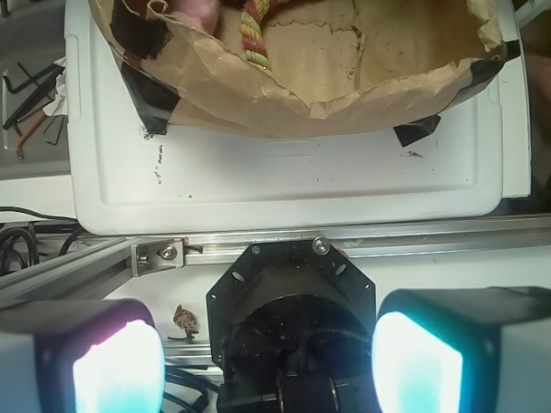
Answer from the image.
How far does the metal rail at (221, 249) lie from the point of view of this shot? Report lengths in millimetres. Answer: 268 mm
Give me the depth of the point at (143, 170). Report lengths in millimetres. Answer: 264 mm
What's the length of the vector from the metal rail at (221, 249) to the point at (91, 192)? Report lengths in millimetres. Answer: 130 mm
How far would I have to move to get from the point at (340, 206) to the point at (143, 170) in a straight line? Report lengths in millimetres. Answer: 181 mm
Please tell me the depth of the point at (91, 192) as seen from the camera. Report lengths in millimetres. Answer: 258 mm
